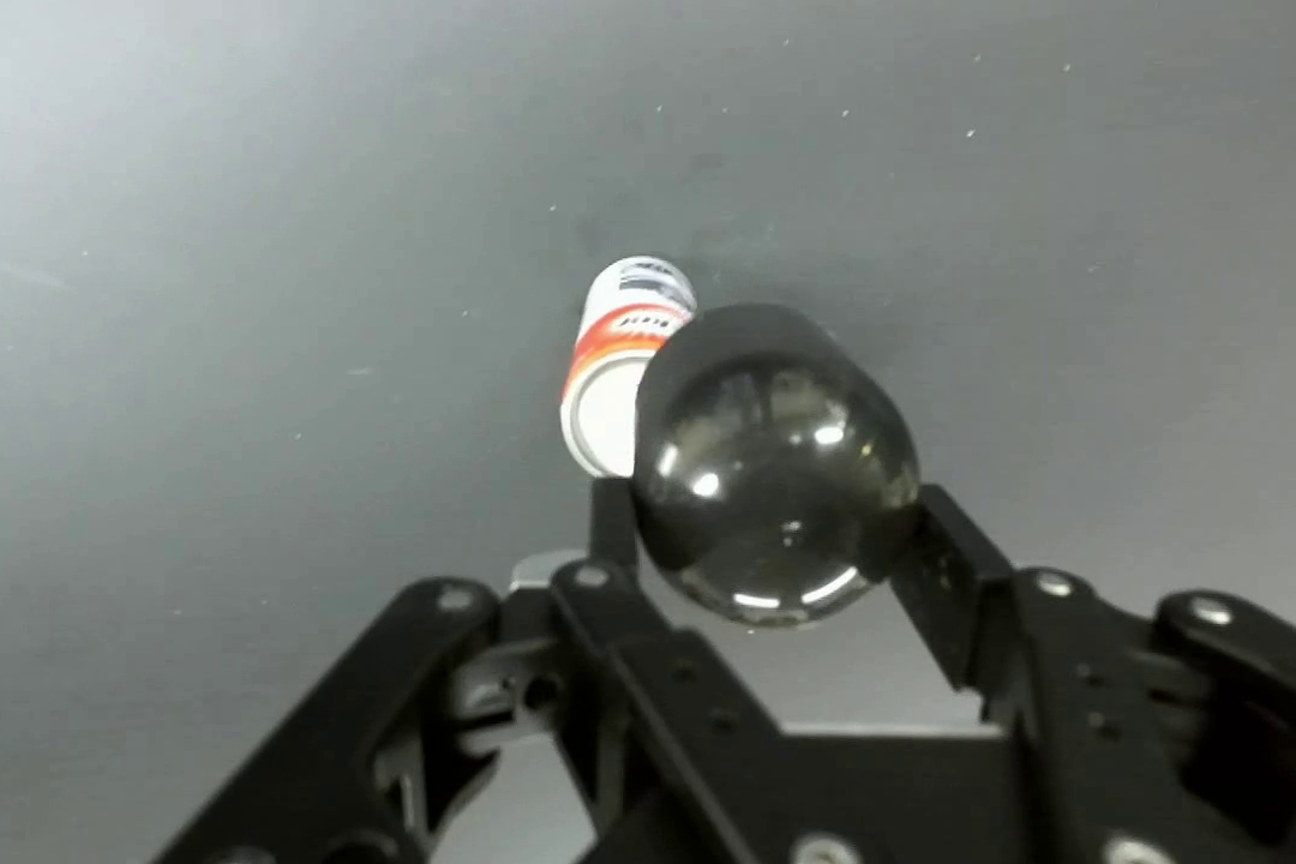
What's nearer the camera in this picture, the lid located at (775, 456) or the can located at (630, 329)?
The lid
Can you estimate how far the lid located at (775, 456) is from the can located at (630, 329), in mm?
167 millimetres
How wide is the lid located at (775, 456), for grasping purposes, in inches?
2.2 inches
